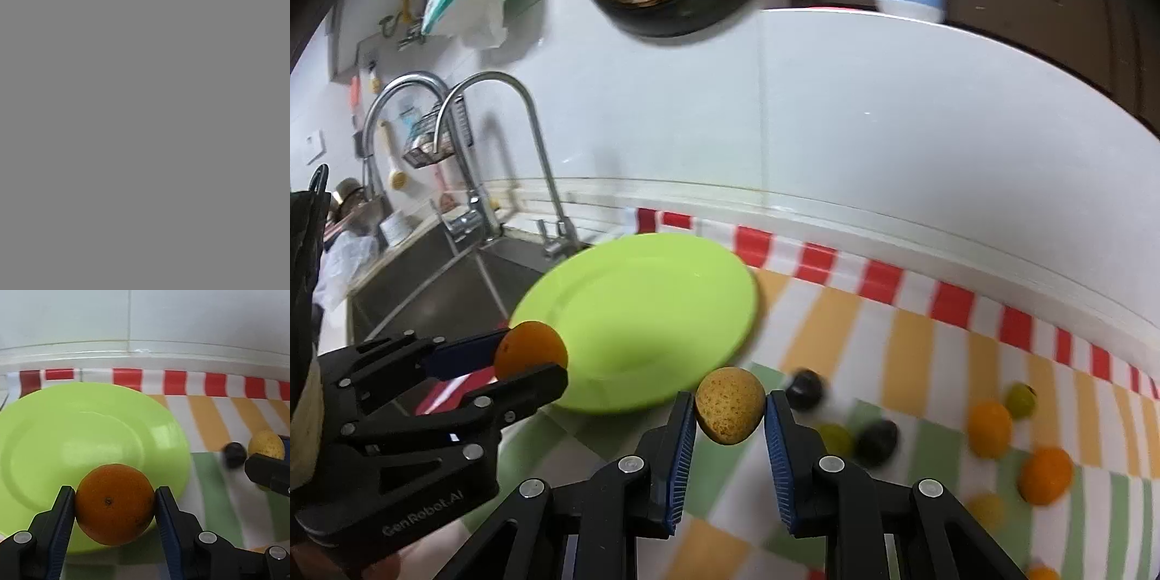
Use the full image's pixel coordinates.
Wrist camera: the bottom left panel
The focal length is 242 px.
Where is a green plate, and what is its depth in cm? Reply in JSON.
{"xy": [38, 447], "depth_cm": 24.7}
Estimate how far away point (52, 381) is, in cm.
33.2
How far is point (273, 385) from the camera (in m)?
0.339
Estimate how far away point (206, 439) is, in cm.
26.4
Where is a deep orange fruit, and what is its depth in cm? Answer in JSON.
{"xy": [115, 503], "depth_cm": 10.6}
